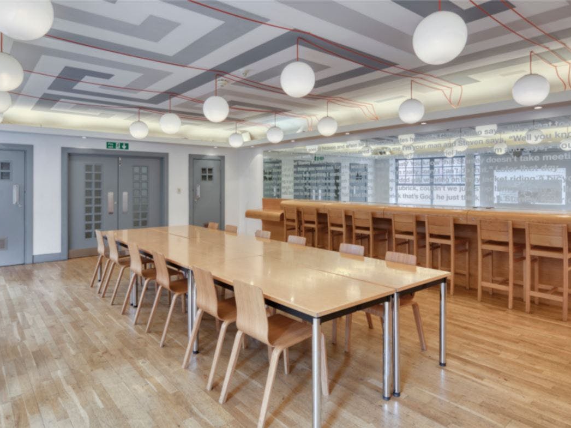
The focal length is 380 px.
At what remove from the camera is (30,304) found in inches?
161

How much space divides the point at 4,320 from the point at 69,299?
0.76m

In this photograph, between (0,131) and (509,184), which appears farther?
(0,131)

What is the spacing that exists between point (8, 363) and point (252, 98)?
4018mm

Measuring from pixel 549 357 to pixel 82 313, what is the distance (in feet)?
13.7

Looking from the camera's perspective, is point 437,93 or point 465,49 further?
point 437,93

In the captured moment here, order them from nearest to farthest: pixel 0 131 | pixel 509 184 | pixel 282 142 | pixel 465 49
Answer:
pixel 465 49 → pixel 509 184 → pixel 0 131 → pixel 282 142

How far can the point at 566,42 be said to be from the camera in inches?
133

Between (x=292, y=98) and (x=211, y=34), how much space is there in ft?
7.61

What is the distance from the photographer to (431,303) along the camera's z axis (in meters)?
4.29

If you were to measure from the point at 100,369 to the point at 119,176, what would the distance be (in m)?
5.47

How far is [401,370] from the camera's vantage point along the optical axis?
2719 mm

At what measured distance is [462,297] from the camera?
453cm

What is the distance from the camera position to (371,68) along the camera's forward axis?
13.2ft

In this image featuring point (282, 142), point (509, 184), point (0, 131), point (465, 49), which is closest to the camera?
point (465, 49)

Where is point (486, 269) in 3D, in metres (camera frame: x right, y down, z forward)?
(2.44, 0.67, 4.73)

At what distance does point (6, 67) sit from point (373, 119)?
504 centimetres

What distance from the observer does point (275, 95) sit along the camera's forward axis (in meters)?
5.07

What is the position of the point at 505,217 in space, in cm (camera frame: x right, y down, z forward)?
(237, 4, 422)

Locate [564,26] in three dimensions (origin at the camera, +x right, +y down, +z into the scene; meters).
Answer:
(2.13, -1.44, 3.01)

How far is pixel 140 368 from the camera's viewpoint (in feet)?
8.87

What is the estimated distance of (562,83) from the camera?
4.31m
